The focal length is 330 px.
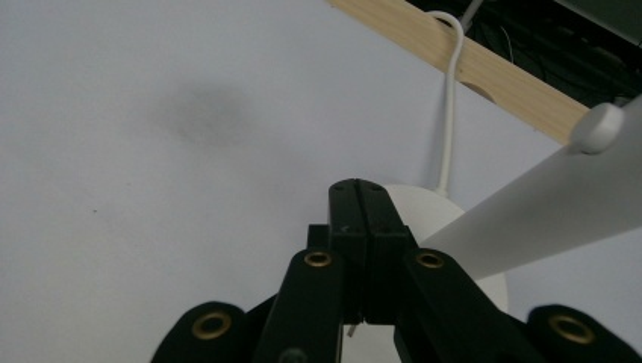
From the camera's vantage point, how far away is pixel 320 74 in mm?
249

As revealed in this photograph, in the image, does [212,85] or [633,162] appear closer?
[633,162]

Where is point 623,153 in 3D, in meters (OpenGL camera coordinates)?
(0.058, 0.005, -0.063)

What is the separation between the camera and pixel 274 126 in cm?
22.1

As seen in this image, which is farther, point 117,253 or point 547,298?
point 547,298

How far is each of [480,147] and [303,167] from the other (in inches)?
5.18

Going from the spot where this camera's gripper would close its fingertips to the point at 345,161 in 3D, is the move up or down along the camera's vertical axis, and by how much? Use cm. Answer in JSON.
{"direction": "up", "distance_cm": 2.0}

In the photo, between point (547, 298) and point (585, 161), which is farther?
point (547, 298)

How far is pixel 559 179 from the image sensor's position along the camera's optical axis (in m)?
0.076

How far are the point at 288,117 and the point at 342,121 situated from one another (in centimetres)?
3.8

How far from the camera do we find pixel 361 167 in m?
0.217

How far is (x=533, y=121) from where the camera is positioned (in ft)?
0.866

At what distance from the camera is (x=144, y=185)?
18.9 cm

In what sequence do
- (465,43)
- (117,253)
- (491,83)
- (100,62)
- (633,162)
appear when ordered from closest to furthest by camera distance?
(633,162), (117,253), (100,62), (491,83), (465,43)

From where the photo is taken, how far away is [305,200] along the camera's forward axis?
20.0 centimetres

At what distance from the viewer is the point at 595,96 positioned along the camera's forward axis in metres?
1.055

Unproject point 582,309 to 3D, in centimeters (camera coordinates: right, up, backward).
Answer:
(15.6, -7.7, -19.5)

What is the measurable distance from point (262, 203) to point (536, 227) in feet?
0.466

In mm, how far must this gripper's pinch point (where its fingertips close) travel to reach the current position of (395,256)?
39

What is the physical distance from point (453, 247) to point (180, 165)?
0.158m

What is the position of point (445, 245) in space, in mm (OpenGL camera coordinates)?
(45, -23, -118)

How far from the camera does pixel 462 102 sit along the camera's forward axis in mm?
258

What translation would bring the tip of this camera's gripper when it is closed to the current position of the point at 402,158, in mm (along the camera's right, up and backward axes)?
(47, 22, -113)

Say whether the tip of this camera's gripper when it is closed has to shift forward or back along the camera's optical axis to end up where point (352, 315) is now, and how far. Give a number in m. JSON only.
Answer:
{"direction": "back", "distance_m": 0.035}

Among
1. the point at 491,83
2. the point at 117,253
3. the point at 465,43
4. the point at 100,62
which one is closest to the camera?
the point at 117,253

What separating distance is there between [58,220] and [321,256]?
172mm

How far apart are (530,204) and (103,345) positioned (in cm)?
18.3
